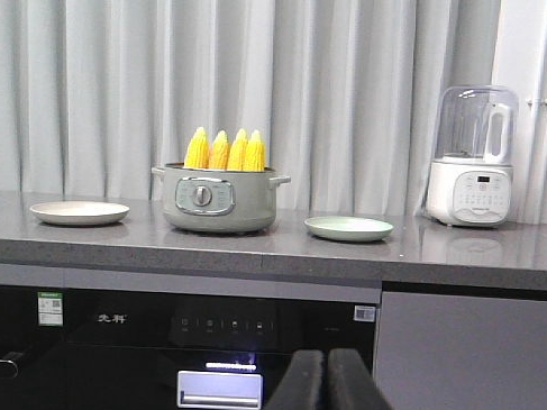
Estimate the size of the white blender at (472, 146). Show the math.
Actual size ≈ 36.1 cm
Edge pixels: (466, 225), (477, 86)
Size in the image = √((477 − 466)² + (225 − 86)²) = 139 px
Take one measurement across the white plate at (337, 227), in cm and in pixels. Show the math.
Actual size ≈ 18.5 cm
Edge pixels: (306, 225), (390, 232)
Size in the image = √((390 − 306)² + (232 − 225)²) = 84 px
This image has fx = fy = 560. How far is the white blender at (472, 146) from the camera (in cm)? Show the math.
Depth = focal length × actual size / size in the image = 560 × 36.1 / 139 = 145.4 cm
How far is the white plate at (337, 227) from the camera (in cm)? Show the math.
Depth = focal length × actual size / size in the image = 560 × 18.5 / 84 = 123.3 cm
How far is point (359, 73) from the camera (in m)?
1.542
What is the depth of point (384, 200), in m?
1.623
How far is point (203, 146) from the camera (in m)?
1.257
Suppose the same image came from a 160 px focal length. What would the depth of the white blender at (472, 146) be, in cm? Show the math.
Depth = focal length × actual size / size in the image = 160 × 36.1 / 139 = 41.6 cm
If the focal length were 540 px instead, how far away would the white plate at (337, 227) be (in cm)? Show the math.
Depth = focal length × actual size / size in the image = 540 × 18.5 / 84 = 118.9 cm
